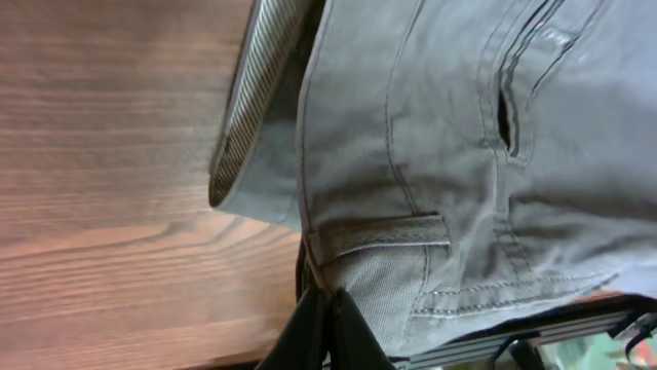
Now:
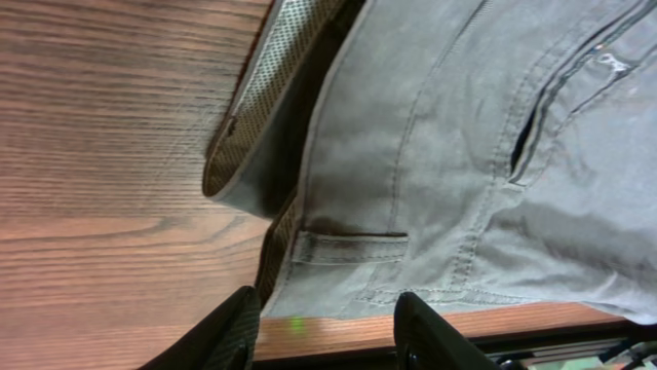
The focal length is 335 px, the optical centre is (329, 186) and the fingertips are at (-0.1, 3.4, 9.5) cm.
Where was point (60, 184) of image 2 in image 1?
[77, 199]
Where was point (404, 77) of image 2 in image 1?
[369, 84]
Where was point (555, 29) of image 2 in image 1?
[491, 14]
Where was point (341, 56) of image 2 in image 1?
[308, 75]
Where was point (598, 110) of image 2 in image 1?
[557, 81]
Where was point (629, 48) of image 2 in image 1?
[568, 21]
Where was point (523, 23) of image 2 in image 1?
[459, 15]
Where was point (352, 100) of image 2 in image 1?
[328, 112]
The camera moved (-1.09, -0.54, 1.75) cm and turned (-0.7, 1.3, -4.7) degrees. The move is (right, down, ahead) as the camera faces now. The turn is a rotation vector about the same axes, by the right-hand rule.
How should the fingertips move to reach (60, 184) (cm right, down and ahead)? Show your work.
Match in image 1: (77, 199)
Lens distortion: small
Without the rotation = (77, 199) rotated by (0.7, -1.3, 4.7) degrees = (65, 174)
Parallax in y = 174 − 184 = -10 px
Pixels from centre = 174 − 186 = -12 px
Depth = (focal length × move down − pixels from centre × move ahead) ÷ parallax = (335 × (-0.54) − (-12) × 1.75) ÷ (-10) = (-180.9 − (-21)) ÷ (-10) = -159.9 ÷ (-10) = 16.0 cm
Right of the camera ≈ -13.1 cm
Down from the camera ≈ -0.1 cm
Offset = (right, down, depth) − fingertips = (-13.1, -0.1, 16.0) − (-0.1, 3.4, 9.5) = (-13.0, -3.5, 6.5) cm
Between the fingers? no
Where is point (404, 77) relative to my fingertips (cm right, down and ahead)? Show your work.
Match in image 1: (369, 84)
Lens distortion: small
Without the rotation = (369, 84) rotated by (0.7, -1.3, 4.7) degrees = (370, 83)
Parallax in x = 370 − 404 = -34 px
Pixels from centre = 370 − 329 = 41 px
Depth = (focal length × move right − pixels from centre × move ahead) ÷ parallax = (335 × (-1.09) − 41 × 1.75) ÷ (-34) = (-365.15 − 71.75) ÷ (-34) = -436.9 ÷ (-34) = 12.8 cm
Right of the camera = (x − centre x) × depth ÷ focal length = (404 − 329) × 12.8 ÷ 335 = 2.9 cm
Down from the camera = (y − centre y) × depth ÷ focal length = (77 − 186) × 12.8 ÷ 335 = -4.2 cm
Offset = (right, down, depth) − fingertips = (2.9, -4.2, 12.8) − (-0.1, 3.4, 9.5) = (3.0, -7.6, 3.3) cm
Between the fingers? no
